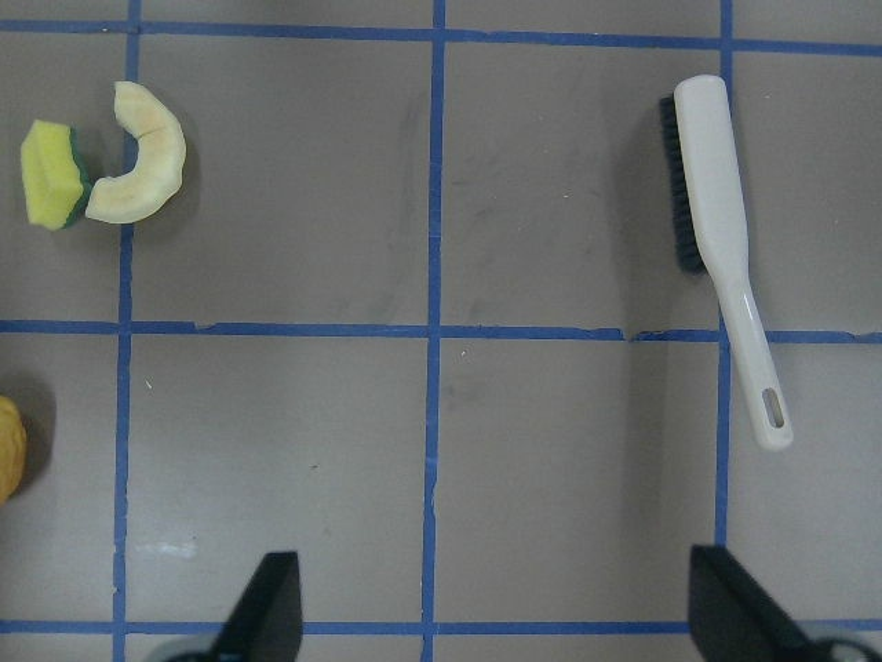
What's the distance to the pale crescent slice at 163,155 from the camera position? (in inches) 19.0 in
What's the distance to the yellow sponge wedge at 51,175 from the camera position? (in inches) 18.4 in
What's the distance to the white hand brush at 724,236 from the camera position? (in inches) 18.2 in
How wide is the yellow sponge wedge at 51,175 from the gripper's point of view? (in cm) 4.7 cm
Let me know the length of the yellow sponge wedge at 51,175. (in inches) 3.1 in
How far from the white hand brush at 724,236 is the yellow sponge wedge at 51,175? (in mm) 495 mm
